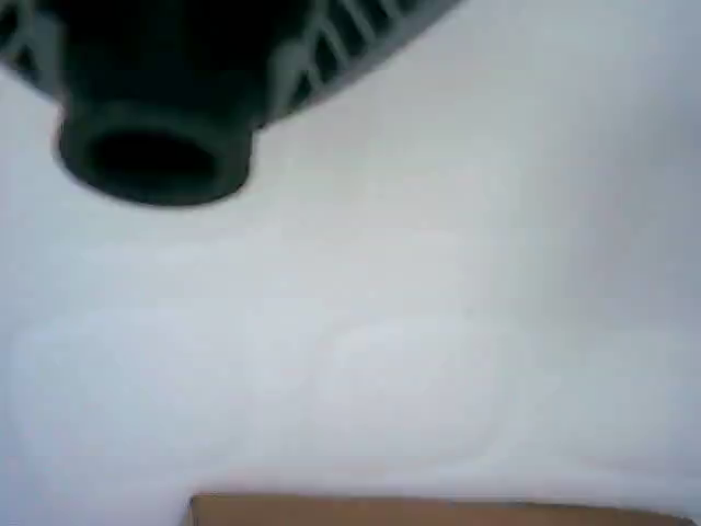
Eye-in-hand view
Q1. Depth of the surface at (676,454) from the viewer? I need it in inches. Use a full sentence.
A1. From the lens, the surface at (676,454) is about 6.4 inches away.

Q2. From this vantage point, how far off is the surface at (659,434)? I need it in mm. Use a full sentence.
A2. From the viewpoint of this photo, the surface at (659,434) is 163 millimeters away.

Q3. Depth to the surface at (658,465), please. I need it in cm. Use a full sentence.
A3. The range from the camera to the surface at (658,465) is 16.3 centimeters.

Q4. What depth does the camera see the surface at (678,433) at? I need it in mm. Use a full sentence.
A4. From the viewpoint of this photo, the surface at (678,433) is 162 millimeters away.

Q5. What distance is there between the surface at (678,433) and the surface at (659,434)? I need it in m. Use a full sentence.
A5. The surface at (678,433) and the surface at (659,434) are 0.006 meters apart.

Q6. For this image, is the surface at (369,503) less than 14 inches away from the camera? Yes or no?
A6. Yes.

